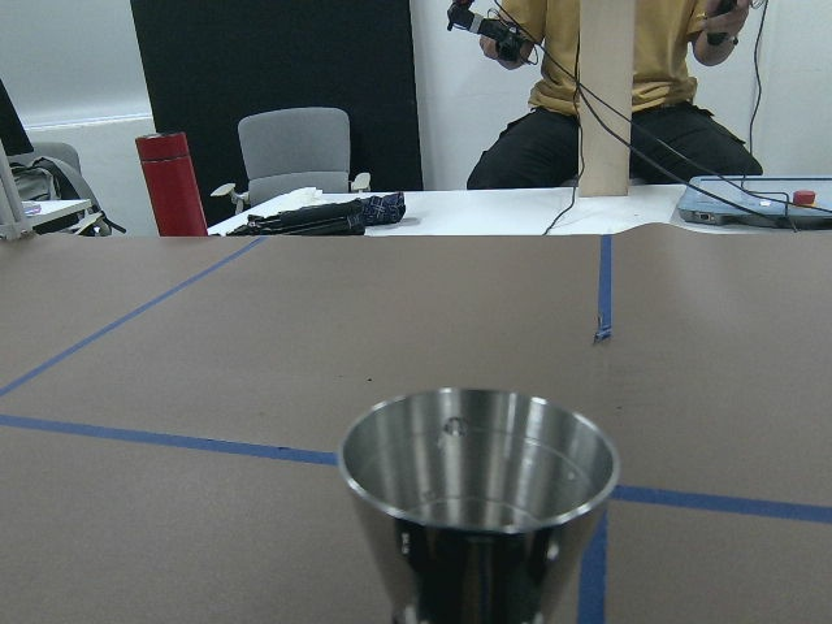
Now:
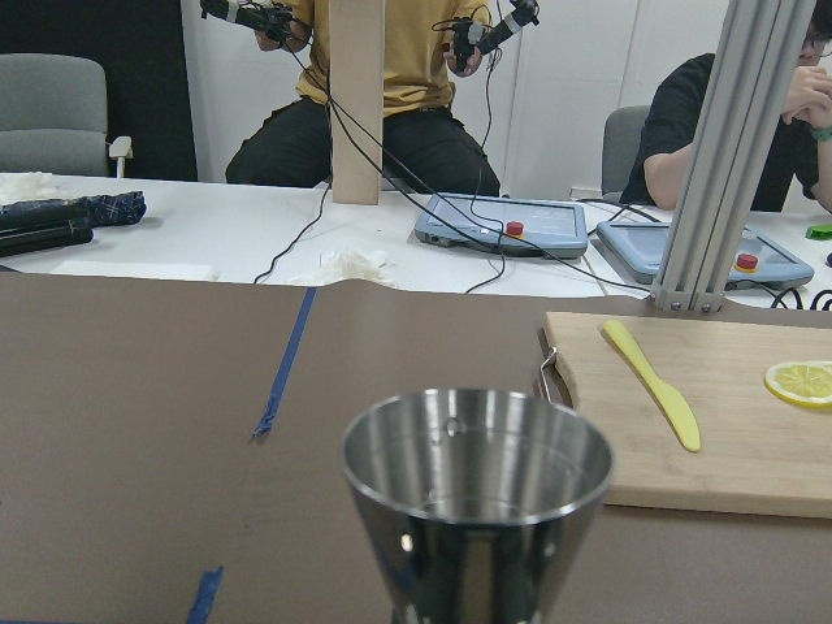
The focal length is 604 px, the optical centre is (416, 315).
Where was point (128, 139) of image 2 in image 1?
[367, 175]
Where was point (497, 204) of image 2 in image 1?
[773, 182]
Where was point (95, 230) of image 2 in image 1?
[365, 228]
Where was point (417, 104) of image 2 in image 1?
[659, 100]
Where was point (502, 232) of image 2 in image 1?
[788, 201]
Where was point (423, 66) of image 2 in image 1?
[663, 60]
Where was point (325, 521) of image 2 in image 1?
[709, 408]
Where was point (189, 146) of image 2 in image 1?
[418, 178]
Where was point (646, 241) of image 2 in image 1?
out of view
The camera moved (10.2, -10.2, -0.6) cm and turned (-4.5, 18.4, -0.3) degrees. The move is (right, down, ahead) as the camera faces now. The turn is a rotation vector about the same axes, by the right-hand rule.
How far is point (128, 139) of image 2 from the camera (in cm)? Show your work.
Match in image 1: (367, 175)
Lens distortion: small
Without the rotation = (367, 175) rotated by (4.5, -18.4, 0.3) degrees = (156, 109)
Disparity in y = 109 - 139 = -30 px
Pixels from centre = 109 - 315 = -206 px
Depth = (focal length * move down - pixels from centre * move ahead) / disparity = (604 * (-10.2) - (-206) * (-0.6)) / (-30) = (-6160.8 - 123.6) / (-30) = -6284.4 / (-30) = 209.5 cm
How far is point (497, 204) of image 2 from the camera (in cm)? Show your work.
Match in image 1: (773, 182)
Lens distortion: small
Without the rotation = (773, 182) rotated by (4.5, -18.4, 0.3) degrees = (551, 152)
Disparity in x = 551 - 497 = 54 px
Pixels from centre = 551 - 416 = 135 px
Depth = (focal length * move right - pixels from centre * move ahead) / disparity = (604 * 10.2 - 135 * (-0.6)) / 54 = (6160.8 - (-81)) / 54 = 6241.8 / 54 = 115.6 cm
